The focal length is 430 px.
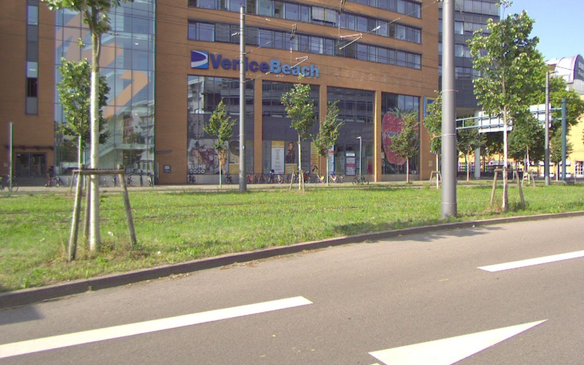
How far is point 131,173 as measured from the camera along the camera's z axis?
3781 cm

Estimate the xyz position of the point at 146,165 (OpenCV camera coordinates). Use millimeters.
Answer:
(-15111, -1715, 45058)

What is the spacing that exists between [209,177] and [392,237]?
37.2 metres

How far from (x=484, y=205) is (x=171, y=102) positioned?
3548 cm

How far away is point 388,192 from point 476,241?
14669mm

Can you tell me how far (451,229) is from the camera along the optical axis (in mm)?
9121

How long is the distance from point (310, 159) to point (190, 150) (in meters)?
13.1

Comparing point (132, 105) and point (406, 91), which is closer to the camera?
point (132, 105)

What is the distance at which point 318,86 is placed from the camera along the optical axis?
47553 millimetres

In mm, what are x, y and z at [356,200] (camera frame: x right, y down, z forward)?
(2612, 694, 17530)

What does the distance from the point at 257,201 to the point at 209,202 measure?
1.82 metres

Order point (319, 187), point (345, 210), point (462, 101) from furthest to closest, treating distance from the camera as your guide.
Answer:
point (462, 101) → point (319, 187) → point (345, 210)

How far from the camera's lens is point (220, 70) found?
43317 millimetres

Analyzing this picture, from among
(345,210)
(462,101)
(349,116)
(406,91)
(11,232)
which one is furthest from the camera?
(462,101)

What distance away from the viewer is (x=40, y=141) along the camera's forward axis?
3879 centimetres

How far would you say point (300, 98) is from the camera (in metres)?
24.3

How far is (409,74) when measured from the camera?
53987 millimetres

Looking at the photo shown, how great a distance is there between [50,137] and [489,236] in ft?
132

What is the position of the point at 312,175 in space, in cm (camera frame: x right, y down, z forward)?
(230, -82, 4736)

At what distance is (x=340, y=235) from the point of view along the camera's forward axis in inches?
308

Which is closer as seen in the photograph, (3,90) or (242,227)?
(242,227)

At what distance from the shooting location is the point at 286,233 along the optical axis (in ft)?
25.0

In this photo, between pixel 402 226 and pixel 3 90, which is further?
pixel 3 90
